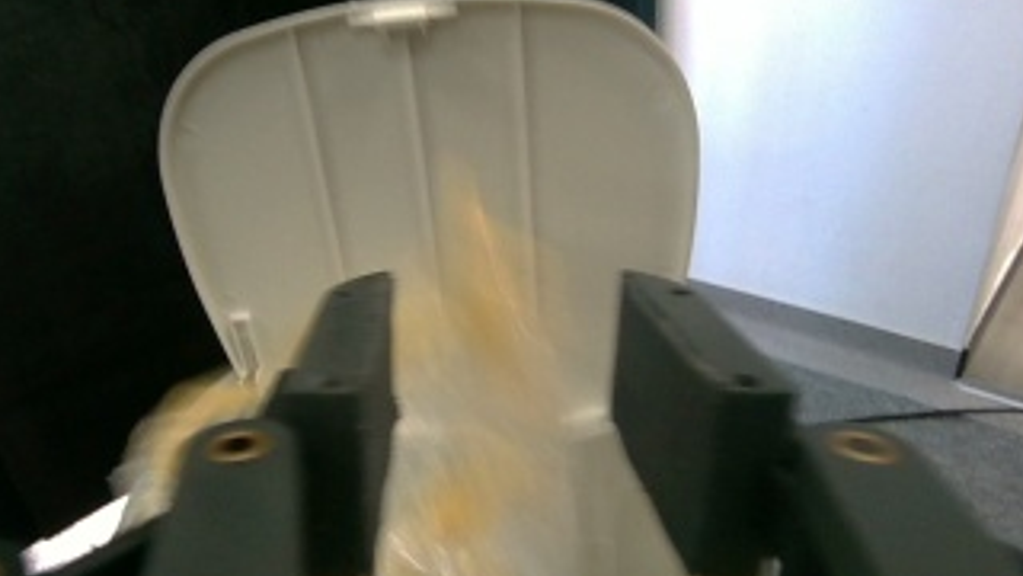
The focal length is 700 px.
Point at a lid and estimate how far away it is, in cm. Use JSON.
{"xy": [337, 107], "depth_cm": 21.7}
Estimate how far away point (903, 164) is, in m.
1.407
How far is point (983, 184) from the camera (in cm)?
133.0
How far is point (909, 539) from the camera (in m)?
0.056
